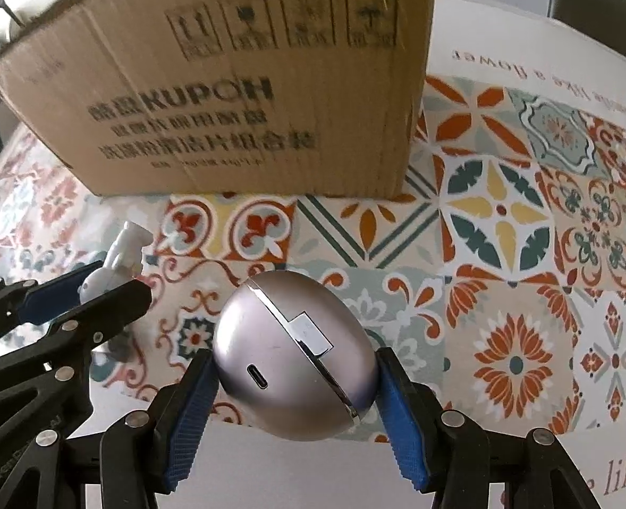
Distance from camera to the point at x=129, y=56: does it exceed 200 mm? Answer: No
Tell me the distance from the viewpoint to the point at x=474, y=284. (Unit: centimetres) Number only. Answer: 17.4
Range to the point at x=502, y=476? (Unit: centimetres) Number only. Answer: 6.1
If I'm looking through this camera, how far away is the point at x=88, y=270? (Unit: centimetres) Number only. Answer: 14.0
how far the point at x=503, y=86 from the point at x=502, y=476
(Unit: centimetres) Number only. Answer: 32.0
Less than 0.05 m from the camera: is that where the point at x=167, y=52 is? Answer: No
